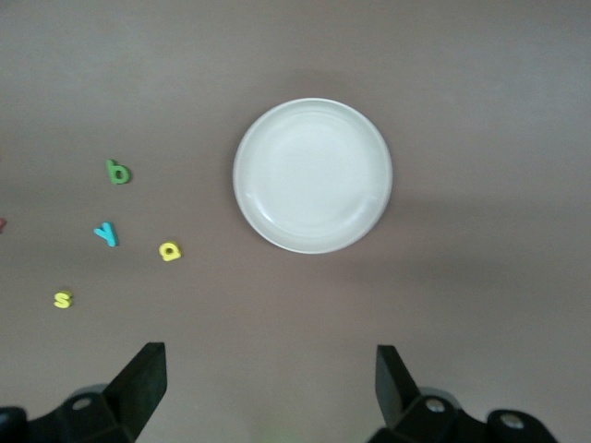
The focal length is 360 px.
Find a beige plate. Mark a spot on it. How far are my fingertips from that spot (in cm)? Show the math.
Where the fingertips would meet: pixel (274, 352), depth ≈ 16.4 cm
Beige plate: pixel (313, 174), depth ≈ 47.2 cm
Forward = object depth - fingertip depth = 47.2 - 16.4 = 30.8 cm
Right of the fingertips ≈ 3.1 cm
Down from the fingertips ≈ -12.3 cm
Distance = sqrt(forward^2 + right^2 + down^2) = sqrt(30.8^2 + 3.1^2 + (-12.3)^2) = 33.3 cm
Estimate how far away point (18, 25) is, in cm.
43.0
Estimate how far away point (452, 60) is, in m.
0.439
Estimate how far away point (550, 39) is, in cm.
43.3
